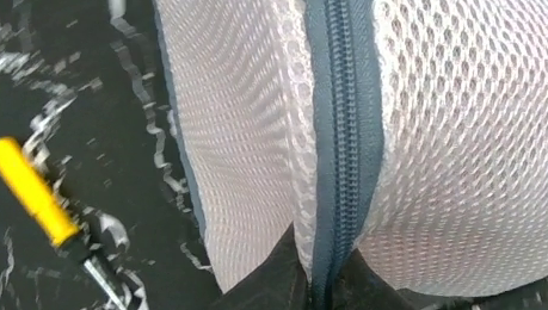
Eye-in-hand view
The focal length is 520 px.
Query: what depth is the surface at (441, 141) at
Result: 11.1 centimetres
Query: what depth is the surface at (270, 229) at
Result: 14.6 centimetres
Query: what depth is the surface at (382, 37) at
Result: 9.9 centimetres
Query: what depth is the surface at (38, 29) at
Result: 37.3 centimetres
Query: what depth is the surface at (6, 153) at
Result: 36.6 centimetres
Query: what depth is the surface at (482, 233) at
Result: 13.7 centimetres
